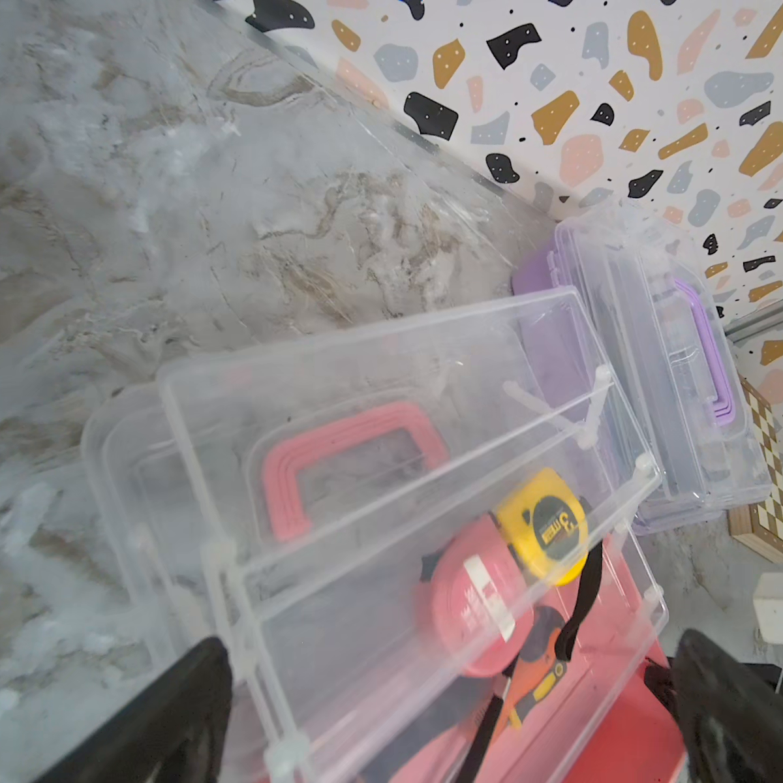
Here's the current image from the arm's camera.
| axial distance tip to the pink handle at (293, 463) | 16.5 cm |
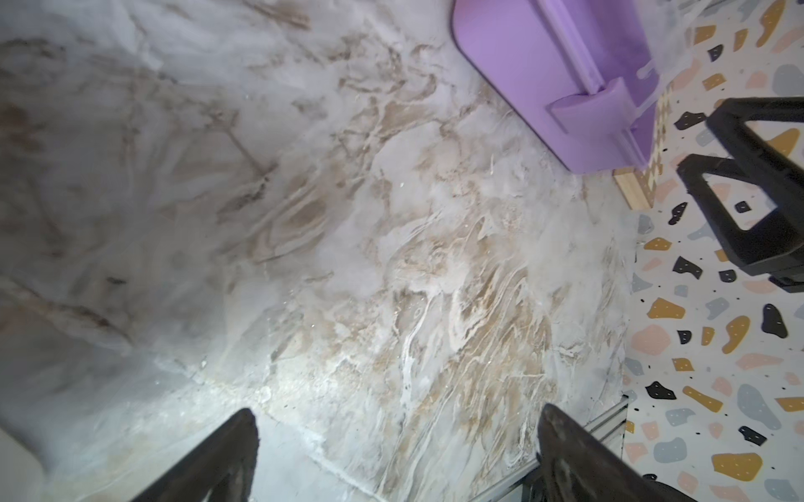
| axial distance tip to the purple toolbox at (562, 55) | 17.3 cm |
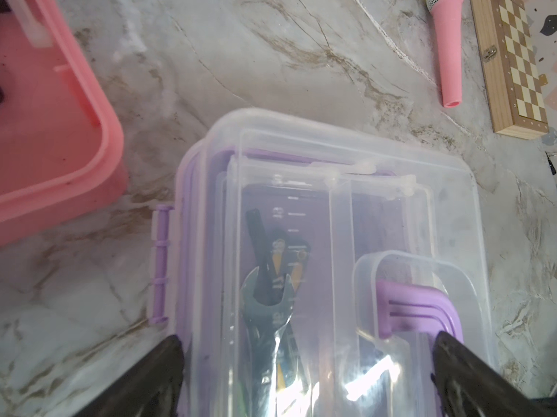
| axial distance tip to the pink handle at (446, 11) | 33.9 cm |
